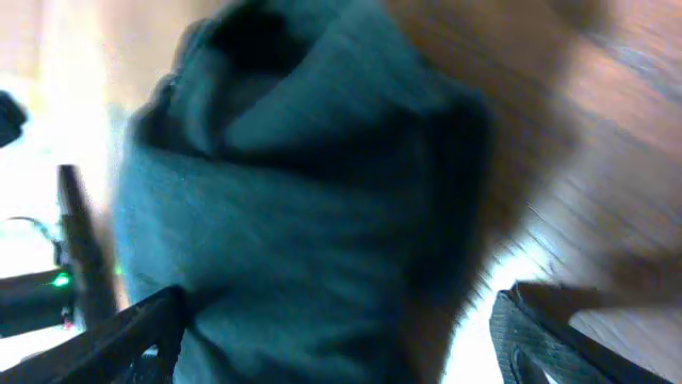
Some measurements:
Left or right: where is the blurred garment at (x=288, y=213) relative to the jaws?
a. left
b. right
a. left

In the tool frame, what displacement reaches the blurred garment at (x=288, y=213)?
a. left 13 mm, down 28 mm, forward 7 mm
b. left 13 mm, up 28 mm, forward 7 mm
b. left 13 mm, up 28 mm, forward 7 mm

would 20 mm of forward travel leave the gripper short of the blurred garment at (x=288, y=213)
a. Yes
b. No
b. No

